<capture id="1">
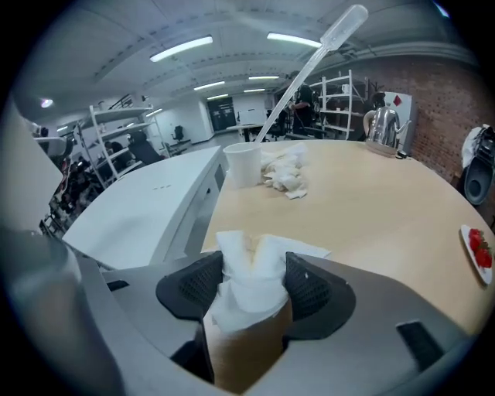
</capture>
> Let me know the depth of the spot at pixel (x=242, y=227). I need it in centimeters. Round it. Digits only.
15
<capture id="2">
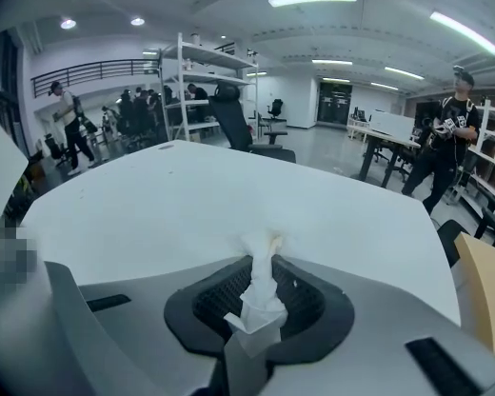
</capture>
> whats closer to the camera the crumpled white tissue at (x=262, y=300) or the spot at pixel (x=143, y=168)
crumpled white tissue at (x=262, y=300)
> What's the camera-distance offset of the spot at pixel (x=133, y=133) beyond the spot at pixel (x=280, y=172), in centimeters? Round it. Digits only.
227
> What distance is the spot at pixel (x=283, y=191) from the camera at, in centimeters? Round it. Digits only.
20
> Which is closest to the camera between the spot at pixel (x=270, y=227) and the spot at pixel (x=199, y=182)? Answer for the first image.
spot at pixel (x=270, y=227)
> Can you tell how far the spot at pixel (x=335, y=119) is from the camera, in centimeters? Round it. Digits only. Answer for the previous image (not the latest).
265
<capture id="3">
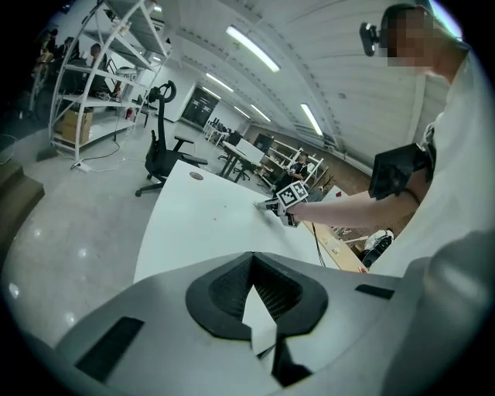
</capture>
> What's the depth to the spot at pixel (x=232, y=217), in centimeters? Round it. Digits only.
36
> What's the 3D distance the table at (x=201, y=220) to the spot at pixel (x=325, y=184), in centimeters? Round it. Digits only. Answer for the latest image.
383
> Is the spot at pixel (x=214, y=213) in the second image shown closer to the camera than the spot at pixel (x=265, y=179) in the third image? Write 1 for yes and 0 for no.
1
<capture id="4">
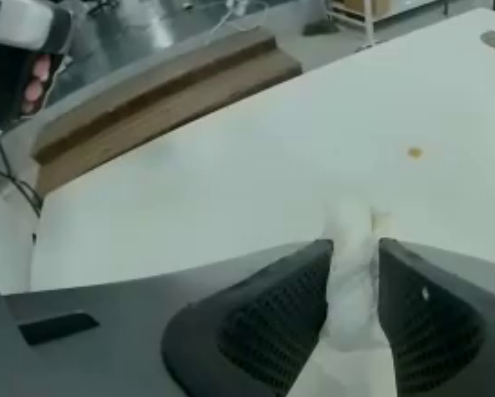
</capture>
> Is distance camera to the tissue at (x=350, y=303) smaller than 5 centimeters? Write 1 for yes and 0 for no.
0
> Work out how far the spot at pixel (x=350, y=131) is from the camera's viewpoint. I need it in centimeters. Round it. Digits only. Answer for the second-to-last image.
227
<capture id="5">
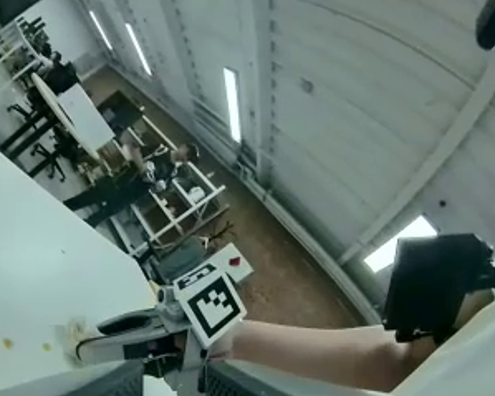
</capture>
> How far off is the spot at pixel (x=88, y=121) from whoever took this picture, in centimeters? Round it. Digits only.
186
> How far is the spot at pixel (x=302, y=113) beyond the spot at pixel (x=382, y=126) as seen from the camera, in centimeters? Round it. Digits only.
79
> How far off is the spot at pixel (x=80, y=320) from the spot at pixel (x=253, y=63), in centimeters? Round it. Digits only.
304
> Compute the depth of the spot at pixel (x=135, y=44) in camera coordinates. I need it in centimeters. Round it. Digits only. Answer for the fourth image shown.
223
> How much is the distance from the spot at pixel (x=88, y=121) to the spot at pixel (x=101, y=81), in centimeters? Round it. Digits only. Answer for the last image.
412
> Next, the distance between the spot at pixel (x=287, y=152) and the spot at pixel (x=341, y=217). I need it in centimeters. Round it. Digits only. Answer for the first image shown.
18
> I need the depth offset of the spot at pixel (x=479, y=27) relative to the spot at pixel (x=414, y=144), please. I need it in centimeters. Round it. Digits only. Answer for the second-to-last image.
4
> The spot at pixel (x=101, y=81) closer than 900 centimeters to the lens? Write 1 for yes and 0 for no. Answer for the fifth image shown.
1
